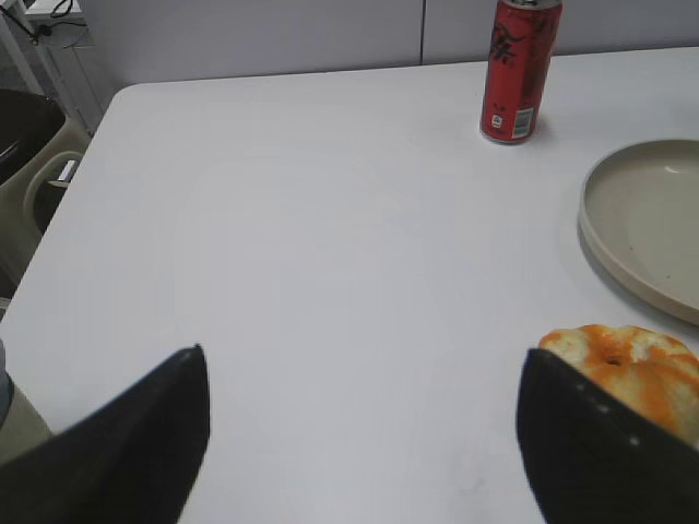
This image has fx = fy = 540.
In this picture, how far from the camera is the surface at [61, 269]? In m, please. 0.459 m
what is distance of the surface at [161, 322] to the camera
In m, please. 0.415 m
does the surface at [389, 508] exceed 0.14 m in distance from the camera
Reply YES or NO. YES
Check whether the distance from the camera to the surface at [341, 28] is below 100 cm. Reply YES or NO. YES
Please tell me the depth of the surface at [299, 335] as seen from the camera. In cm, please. 40.1 cm
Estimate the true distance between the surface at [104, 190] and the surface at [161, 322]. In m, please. 0.184 m
